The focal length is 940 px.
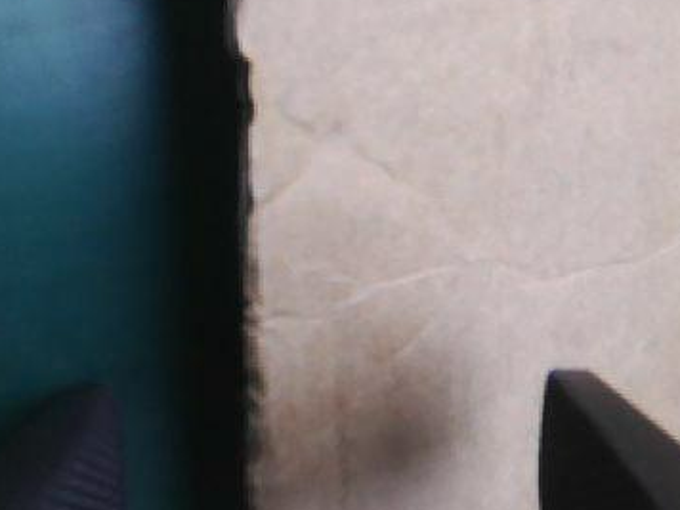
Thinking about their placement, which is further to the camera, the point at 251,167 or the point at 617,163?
the point at 617,163

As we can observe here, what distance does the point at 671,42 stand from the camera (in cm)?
14.6

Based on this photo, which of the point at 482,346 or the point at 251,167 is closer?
the point at 251,167

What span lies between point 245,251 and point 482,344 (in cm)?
4.9

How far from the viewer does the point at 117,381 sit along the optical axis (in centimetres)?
12.1

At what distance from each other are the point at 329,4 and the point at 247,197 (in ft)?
0.080

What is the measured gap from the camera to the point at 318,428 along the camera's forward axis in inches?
5.01

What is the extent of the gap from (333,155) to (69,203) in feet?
0.105

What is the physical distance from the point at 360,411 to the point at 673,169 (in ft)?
0.224

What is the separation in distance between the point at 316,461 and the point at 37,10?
2.67 inches

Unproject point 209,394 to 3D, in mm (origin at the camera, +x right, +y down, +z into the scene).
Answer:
(-18, 19, 129)

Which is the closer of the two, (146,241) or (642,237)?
(146,241)

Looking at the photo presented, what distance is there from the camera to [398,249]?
0.129m

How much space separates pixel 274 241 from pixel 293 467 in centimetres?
3.2

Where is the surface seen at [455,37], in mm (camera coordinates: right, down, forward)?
(15, -29, 123)

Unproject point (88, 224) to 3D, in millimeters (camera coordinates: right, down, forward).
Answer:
(-30, -4, 112)

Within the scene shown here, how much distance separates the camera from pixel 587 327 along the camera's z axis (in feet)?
0.527

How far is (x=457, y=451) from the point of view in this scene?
0.485 ft

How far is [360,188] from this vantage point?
0.397 feet

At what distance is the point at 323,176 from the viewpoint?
0.382 ft

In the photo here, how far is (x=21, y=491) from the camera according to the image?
0.297ft
